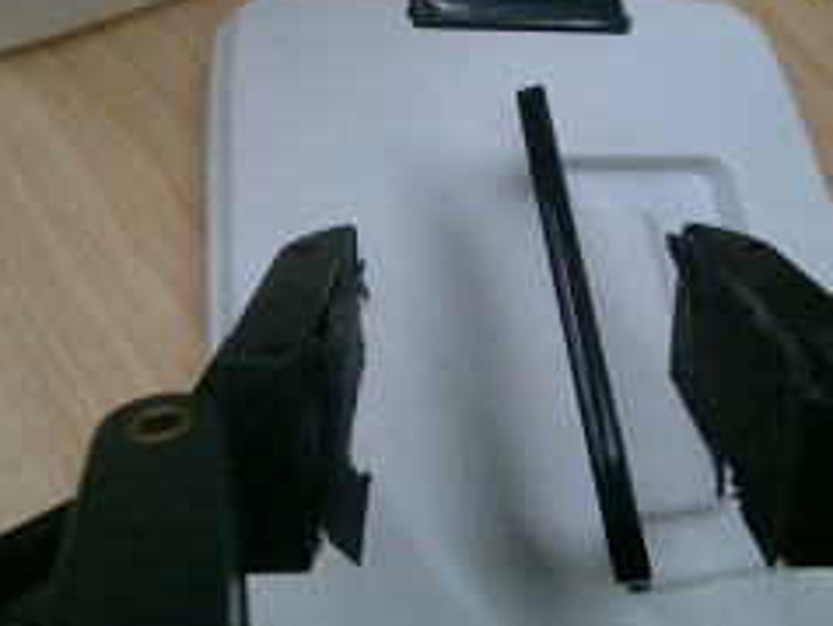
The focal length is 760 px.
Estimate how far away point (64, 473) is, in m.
0.179
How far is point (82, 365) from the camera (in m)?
0.189
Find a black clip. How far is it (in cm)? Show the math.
Pixel: (519, 5)
Edge pixels: (411, 3), (624, 8)
Size in the image = √((624 − 411)² + (8 − 3)²) = 213 px
Real size ≈ 6.8 cm
Depth = focal length × real size / size in the image = 760 × 6.8 / 213 = 24.3 cm
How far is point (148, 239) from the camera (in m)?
0.207
